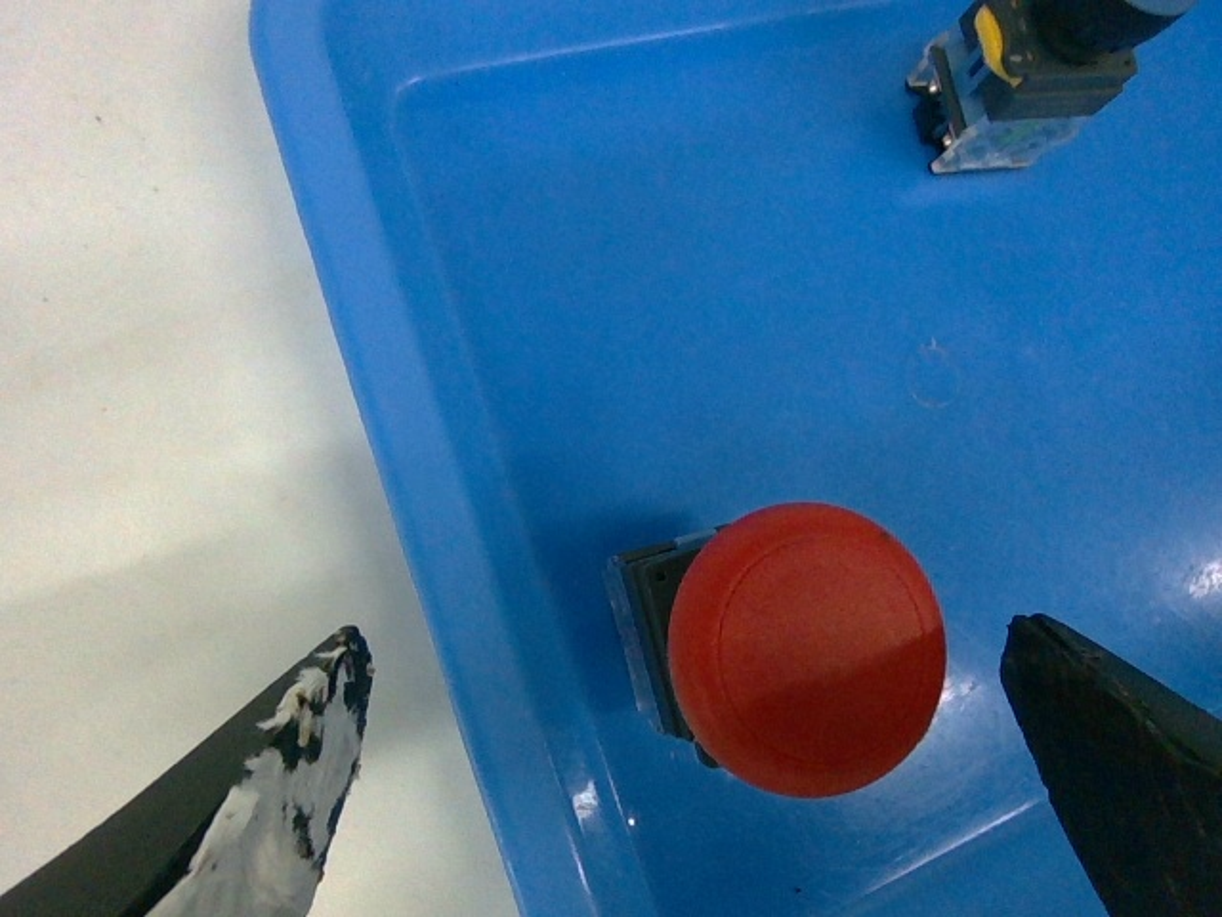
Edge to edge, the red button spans 37 mm.
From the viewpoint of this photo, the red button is 99 mm away.
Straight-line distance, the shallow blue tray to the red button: 103 mm.
